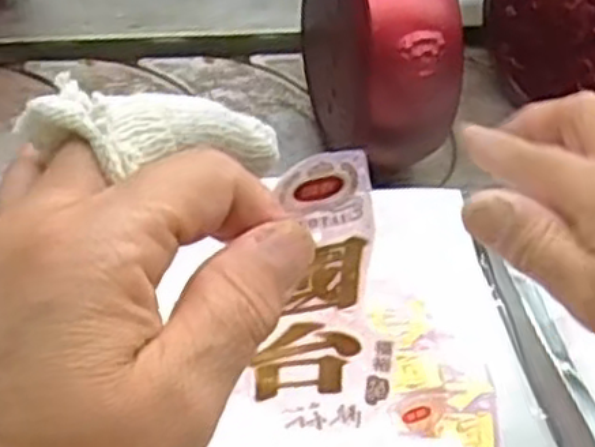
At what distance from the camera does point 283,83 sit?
2.076ft

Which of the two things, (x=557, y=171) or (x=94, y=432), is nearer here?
(x=94, y=432)

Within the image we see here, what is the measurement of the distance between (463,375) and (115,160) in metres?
0.24

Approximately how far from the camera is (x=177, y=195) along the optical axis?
0.20 metres

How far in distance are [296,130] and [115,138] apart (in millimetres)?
391

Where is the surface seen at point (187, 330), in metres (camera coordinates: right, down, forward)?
(-0.024, 0.023, 0.198)

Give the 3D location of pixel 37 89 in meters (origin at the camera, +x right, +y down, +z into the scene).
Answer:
(-0.172, -0.088, 0.618)

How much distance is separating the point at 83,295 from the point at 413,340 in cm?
26.8

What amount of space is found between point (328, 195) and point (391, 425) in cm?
18.7

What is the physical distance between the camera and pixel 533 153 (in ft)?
1.06

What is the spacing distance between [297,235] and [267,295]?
21 mm

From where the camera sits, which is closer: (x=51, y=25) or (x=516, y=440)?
(x=516, y=440)

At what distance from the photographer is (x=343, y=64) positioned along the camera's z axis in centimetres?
52.9

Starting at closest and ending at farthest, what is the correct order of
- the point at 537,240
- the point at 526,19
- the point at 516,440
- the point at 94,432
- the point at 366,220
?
the point at 94,432 < the point at 366,220 < the point at 537,240 < the point at 516,440 < the point at 526,19

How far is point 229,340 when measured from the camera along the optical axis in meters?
0.20

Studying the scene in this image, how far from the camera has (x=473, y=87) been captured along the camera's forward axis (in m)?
0.66

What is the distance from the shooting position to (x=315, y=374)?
0.895ft

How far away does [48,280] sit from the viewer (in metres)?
0.19

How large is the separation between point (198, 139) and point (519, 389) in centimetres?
23.2

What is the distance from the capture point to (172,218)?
201 millimetres

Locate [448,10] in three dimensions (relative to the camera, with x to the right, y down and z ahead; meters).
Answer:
(0.081, -0.114, 0.496)

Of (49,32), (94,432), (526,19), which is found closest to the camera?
(94,432)

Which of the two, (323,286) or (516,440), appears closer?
(323,286)
